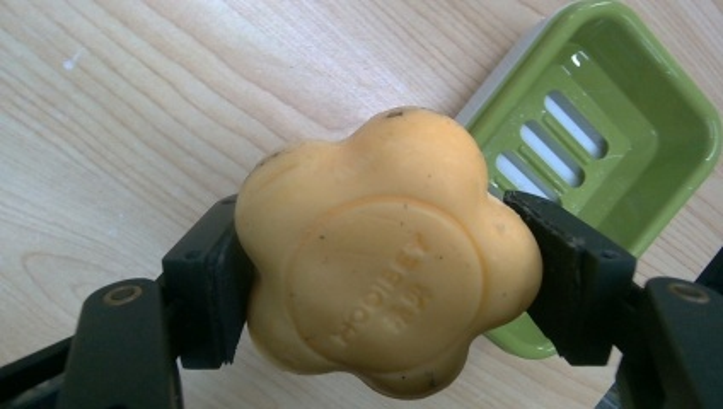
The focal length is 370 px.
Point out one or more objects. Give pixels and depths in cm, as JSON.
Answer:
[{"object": "flower-shaped orange soap", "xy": [384, 256], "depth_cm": 6.0}, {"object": "green soap dish", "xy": [633, 128], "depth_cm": 17.1}, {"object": "light wooden worktop", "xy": [128, 111], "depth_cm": 14.7}]

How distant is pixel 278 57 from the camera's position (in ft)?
0.505

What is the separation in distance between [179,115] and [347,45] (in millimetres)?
75

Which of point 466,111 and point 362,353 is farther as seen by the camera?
point 466,111

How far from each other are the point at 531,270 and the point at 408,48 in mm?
123

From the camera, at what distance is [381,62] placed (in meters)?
0.161

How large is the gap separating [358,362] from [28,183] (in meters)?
0.151

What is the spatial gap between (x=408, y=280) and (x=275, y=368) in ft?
0.405

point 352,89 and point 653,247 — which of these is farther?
point 653,247

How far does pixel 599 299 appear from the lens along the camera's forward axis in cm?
6.7

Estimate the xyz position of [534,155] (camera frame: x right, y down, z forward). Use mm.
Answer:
(80, -22, 170)

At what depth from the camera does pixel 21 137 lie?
13.8 cm

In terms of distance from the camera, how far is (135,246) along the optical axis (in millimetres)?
149

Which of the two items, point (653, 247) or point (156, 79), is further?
point (653, 247)

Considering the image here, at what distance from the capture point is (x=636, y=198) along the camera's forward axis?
6.54 inches

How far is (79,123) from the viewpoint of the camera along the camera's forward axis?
0.143 meters

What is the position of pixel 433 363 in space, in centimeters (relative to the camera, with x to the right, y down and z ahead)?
(1.3, 2.8, 6.6)

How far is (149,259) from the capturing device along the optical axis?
15.0 cm
